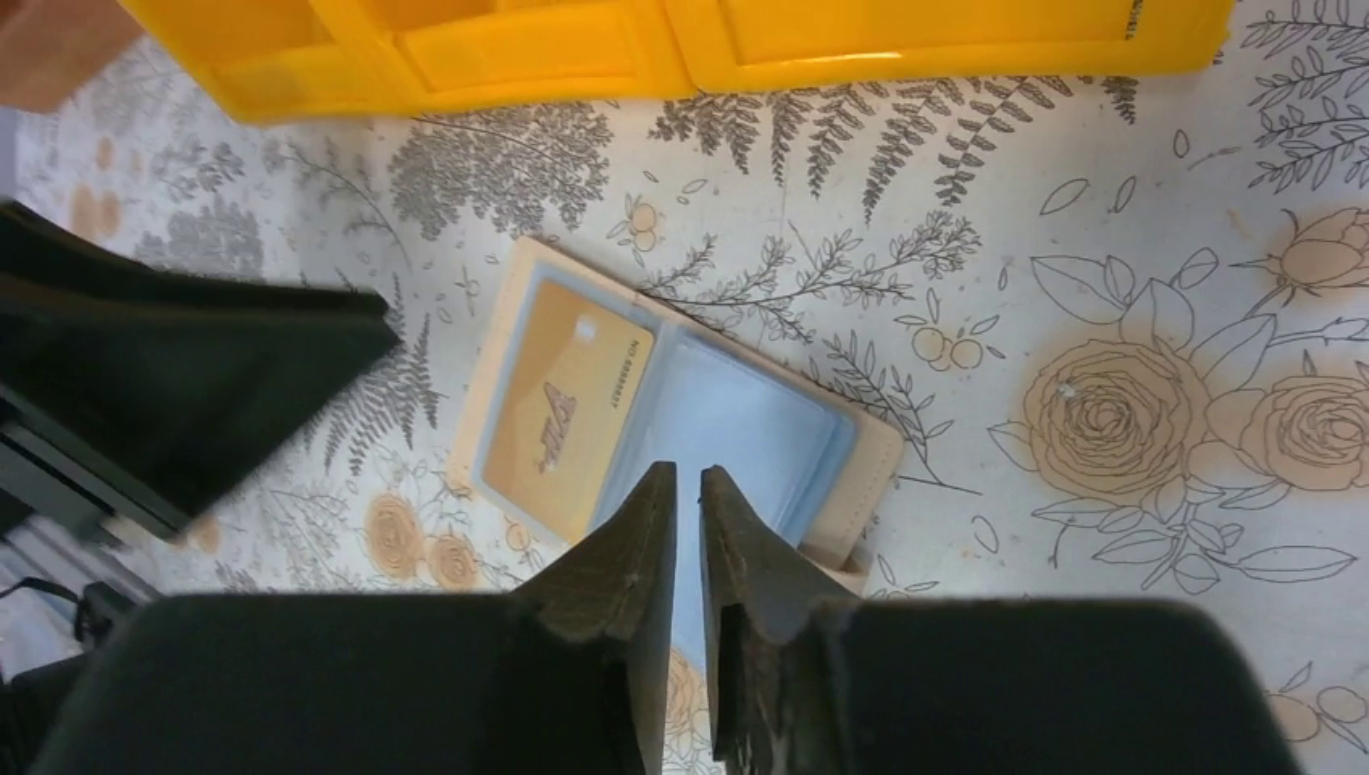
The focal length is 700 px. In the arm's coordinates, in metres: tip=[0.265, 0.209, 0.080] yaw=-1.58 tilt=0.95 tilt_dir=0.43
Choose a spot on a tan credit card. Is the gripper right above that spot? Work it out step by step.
Tan credit card: pixel (586, 347)
Going straight down, the gripper lands at: (809, 447)
Error right in the picture ≈ -0.081 m
Error up in the picture ≈ 0.031 m
Picture right, in the arm's axes = (cos(yaw), sin(yaw)) = (cos(-1.58), sin(-1.58)) = (-0.009, -1.000)
Picture up, in the arm's axes = (-sin(yaw), cos(yaw)) = (1.000, -0.009)
Move = error right * picture right + error up * picture up = -0.081 * (-0.009, -1.000) + 0.031 * (1.000, -0.009) = (0.032, 0.081) m
Target = tip + move = (0.265, 0.209) + (0.032, 0.081) = (0.297, 0.290) m
Length of the move = sqrt(0.032^2 + 0.081^2) = 0.087 m
Lined up (within 0.02 m)? 0.087 >= 0.02, so no
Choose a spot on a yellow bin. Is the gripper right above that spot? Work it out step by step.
Yellow bin: pixel (288, 57)
Going straight down, the gripper lands at: (809, 447)
Error right in the picture ≈ -0.191 m
Error up in the picture ≈ 0.143 m
Picture right, in the arm's axes = (cos(yaw), sin(yaw)) = (cos(-1.58), sin(-1.58)) = (-0.009, -1.000)
Picture up, in the arm's axes = (-sin(yaw), cos(yaw)) = (1.000, -0.009)
Move = error right * picture right + error up * picture up = -0.191 * (-0.009, -1.000) + 0.143 * (1.000, -0.009) = (0.145, 0.190) m
Target = tip + move = (0.265, 0.209) + (0.145, 0.190) = (0.410, 0.399) m
Length of the move = sqrt(0.145^2 + 0.190^2) = 0.239 m
Lined up (within 0.02 m)? 0.239 >= 0.02, so no
